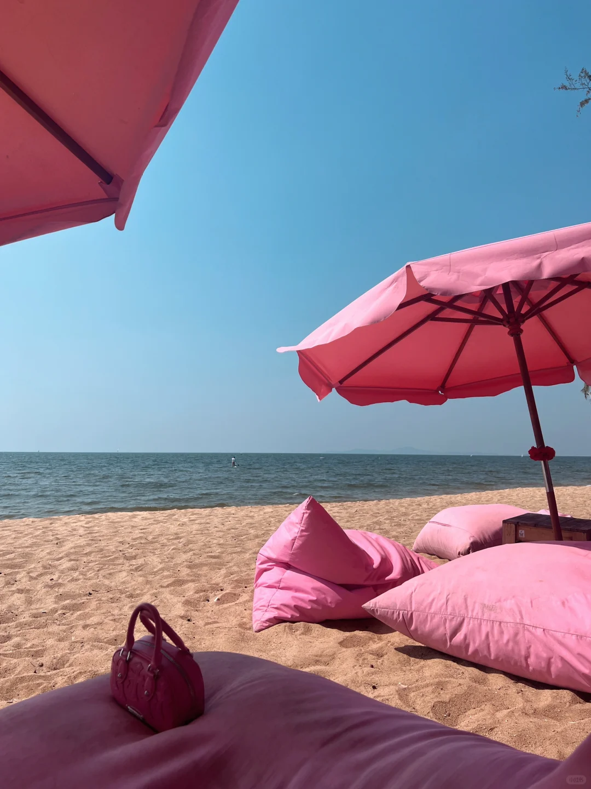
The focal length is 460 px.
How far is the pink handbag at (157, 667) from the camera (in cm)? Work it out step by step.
Edge pixels: (155, 607), (155, 732)
Actual size ≈ 29.1 cm
Size in pixels = 732 - 607 = 125 px
Distance = focal length × actual size / size in pixels = 460 × 29.1 / 125 = 107.1 cm
